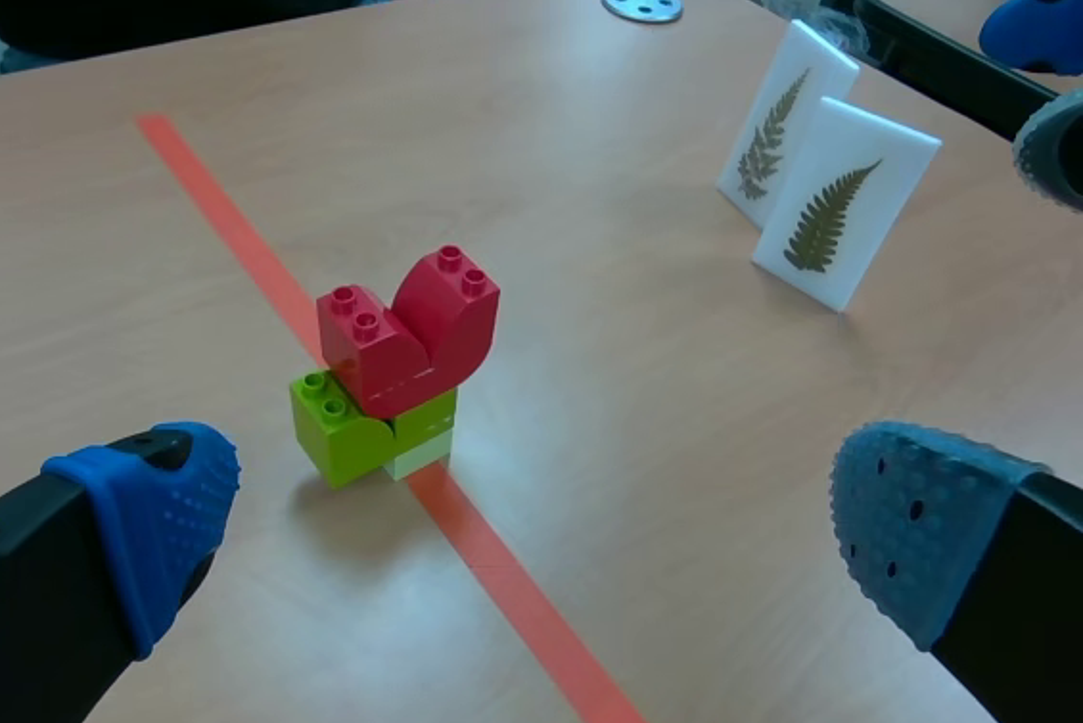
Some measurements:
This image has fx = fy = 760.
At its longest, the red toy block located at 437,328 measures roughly 6.9 centimetres.
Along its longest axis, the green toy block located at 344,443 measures 4.8 centimetres.
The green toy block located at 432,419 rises 4.4 centimetres from the tabletop.
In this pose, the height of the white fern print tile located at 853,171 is 9.6 centimetres.
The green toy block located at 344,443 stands 5.5 centimetres high.
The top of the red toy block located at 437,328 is 10.4 centimetres above the tabletop.
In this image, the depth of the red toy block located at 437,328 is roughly 27.3 centimetres.
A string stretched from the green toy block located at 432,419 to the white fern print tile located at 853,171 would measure 25.9 centimetres.
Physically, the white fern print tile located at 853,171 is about 9.8 centimetres in length.
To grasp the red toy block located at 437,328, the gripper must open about 4.3 centimetres.
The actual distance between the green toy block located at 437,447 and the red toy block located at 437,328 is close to 7.8 centimetres.
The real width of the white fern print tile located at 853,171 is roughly 5.8 centimetres.
